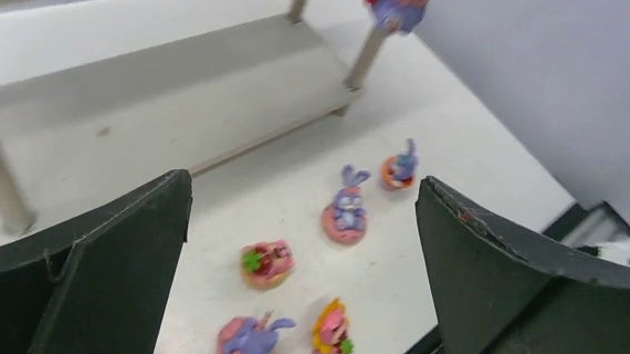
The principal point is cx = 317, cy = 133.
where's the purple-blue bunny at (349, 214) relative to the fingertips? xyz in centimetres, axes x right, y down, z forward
(4.8, 8.9, 42.4)

